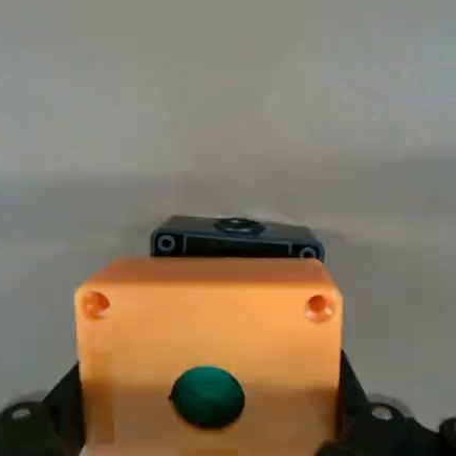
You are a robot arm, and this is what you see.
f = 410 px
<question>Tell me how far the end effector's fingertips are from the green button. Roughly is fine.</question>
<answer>4 centimeters</answer>
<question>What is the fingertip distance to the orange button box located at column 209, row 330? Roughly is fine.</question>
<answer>5 centimeters</answer>
